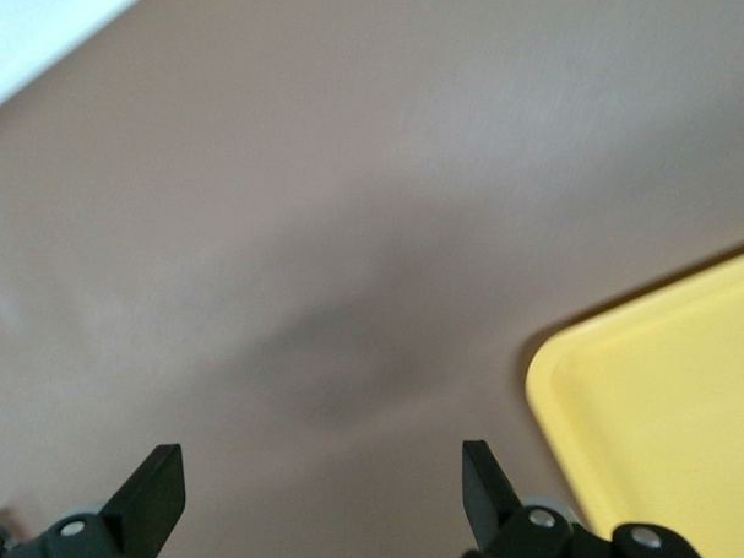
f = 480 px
sideways alignment to the yellow tray at <636, 389> (centimeters): right by 20.2
the yellow tray at <636, 389> depth (from camera) (centimeters): 31.6
